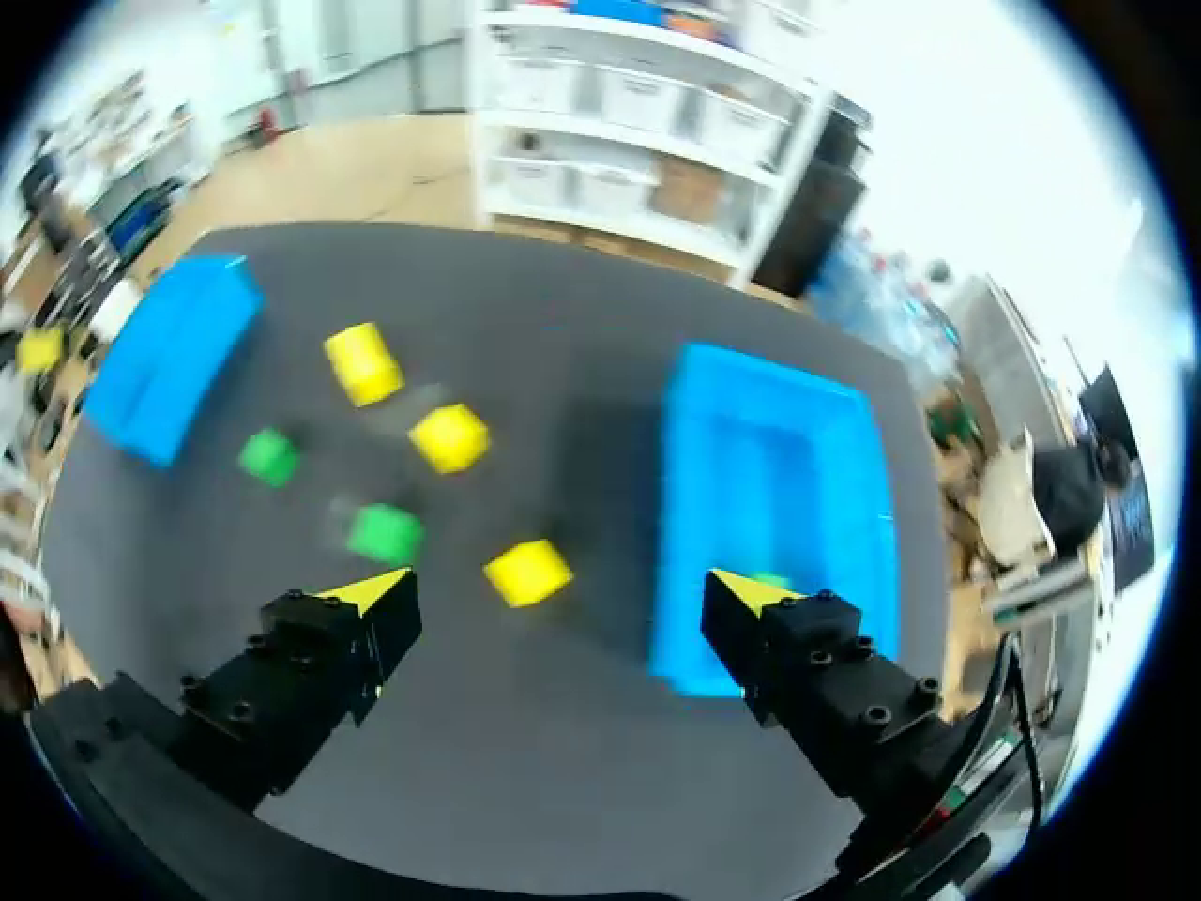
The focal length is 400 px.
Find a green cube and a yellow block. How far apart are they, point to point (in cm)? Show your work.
Green cube: at (385, 534), depth ≈ 22.3 cm
Yellow block: at (453, 436), depth ≈ 25.9 cm
Difference across the image ≈ 7.1 cm
Depth difference = 25.9 − 22.3 = 3.6 cm
Total distance = √(difference across the image² + depth difference²) = √(7.1² + 3.6²) = 8.0 cm
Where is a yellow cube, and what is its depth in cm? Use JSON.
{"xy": [528, 573], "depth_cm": 22.3}
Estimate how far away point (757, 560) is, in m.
0.267
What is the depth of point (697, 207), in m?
1.373
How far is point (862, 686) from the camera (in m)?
0.045
